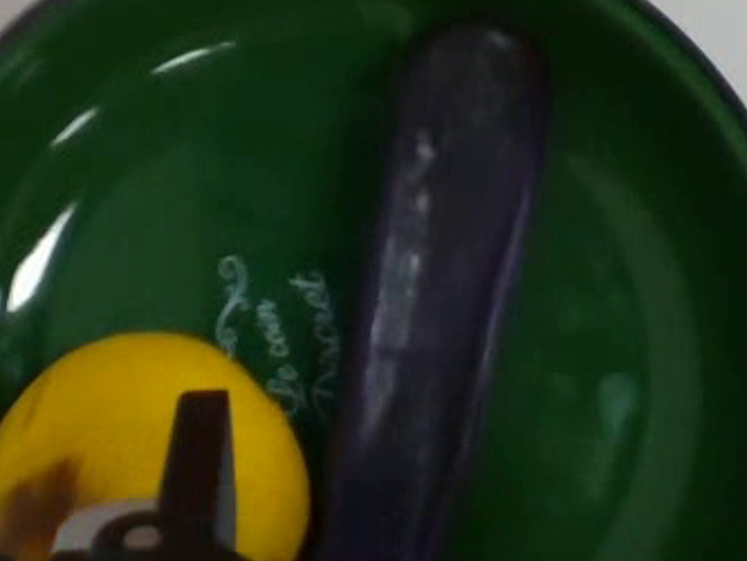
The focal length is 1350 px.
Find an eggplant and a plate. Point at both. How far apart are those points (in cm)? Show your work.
Eggplant: at (440, 308), depth ~ 31.3 cm
Plate: at (151, 173), depth ~ 34.6 cm
Gap in the image plane ~ 7.8 cm
Depth gap = 34.6 - 31.3 = 3.3 cm
Total distance = sqrt(gap in the image plane**2 + depth gap**2) = sqrt(7.8**2 + 3.3**2) = 8.5 cm
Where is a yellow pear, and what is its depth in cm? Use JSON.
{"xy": [120, 431], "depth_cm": 27.5}
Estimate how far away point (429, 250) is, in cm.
31.5
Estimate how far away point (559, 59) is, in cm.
33.7
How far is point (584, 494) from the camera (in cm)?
33.7
